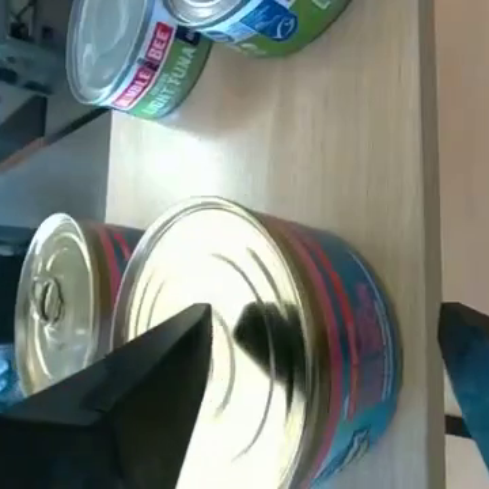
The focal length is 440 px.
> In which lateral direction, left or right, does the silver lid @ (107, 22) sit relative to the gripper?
From what I can see, left.
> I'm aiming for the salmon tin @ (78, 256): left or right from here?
Pretty sure it's left.
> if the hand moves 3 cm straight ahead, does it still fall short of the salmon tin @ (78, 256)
Yes.
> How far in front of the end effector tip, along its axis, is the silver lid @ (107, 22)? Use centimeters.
12.4 cm more.
